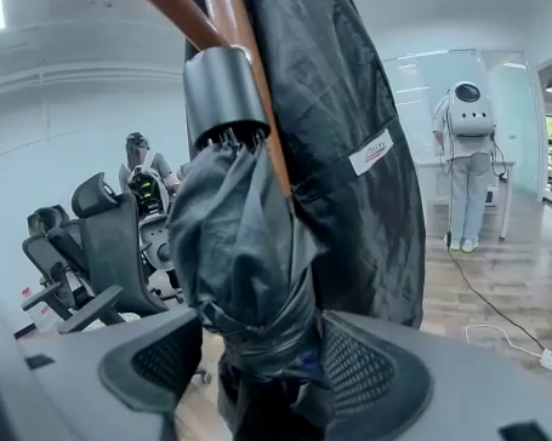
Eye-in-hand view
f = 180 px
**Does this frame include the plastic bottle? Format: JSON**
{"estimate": false}

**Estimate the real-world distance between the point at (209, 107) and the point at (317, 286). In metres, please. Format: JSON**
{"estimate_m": 0.158}

